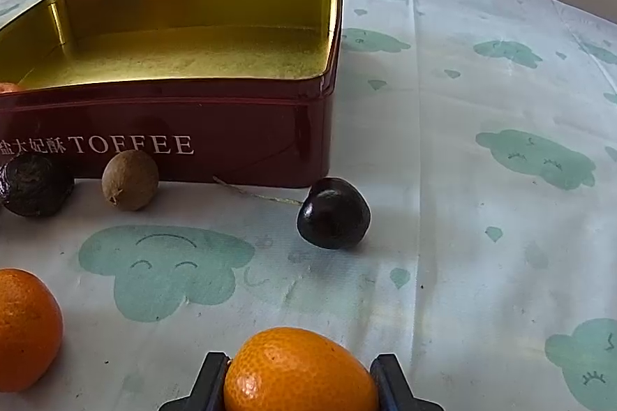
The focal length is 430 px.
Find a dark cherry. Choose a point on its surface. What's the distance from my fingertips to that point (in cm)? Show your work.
Where the fingertips would meet: at (304, 374), depth ≈ 12.9 cm
Dark cherry: at (335, 215), depth ≈ 15.0 cm
Ahead = object depth − fingertip depth = 15.0 − 12.9 = 2.1 cm
Right of the fingertips ≈ 1.1 cm
Down from the fingertips ≈ -5.1 cm
Total distance = √(ahead² + right² + down²) = √(2.1² + 1.1² + (-5.1)²) = 5.6 cm
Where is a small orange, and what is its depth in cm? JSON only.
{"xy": [300, 398], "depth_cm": 9.3}
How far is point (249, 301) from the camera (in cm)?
14.7
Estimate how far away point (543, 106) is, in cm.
23.8
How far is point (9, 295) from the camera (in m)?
0.112
